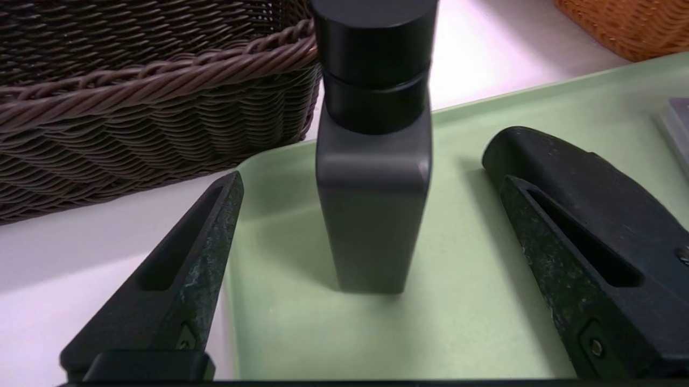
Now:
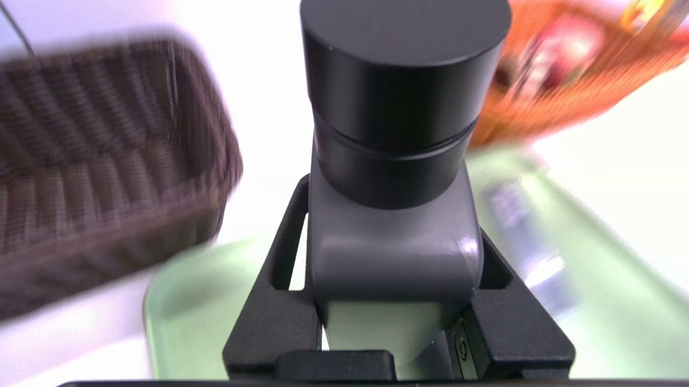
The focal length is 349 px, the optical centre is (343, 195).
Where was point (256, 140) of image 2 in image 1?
hidden
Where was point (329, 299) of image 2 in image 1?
on the gripper
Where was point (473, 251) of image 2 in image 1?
moved
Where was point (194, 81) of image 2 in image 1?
out of view
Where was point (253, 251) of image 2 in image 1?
hidden
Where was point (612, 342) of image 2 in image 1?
out of view
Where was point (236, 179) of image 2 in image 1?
hidden
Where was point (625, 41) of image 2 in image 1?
out of view
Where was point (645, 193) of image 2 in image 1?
out of view
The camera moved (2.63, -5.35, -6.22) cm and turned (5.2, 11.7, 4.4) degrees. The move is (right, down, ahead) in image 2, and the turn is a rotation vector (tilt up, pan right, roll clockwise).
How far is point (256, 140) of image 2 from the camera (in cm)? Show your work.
In image 1: hidden, so can't triangulate
Estimated depth ≈ 39.8 cm
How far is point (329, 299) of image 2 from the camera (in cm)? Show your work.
In image 1: it moves with the camera, so can't triangulate
Estimated depth ≈ 10.1 cm
